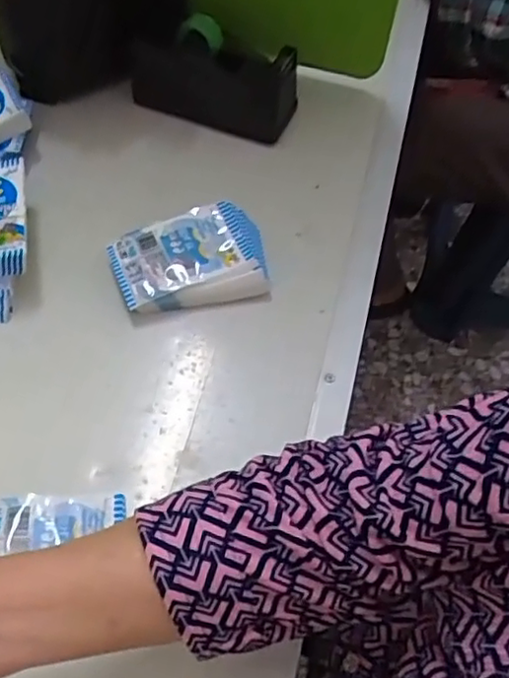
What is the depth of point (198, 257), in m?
0.501
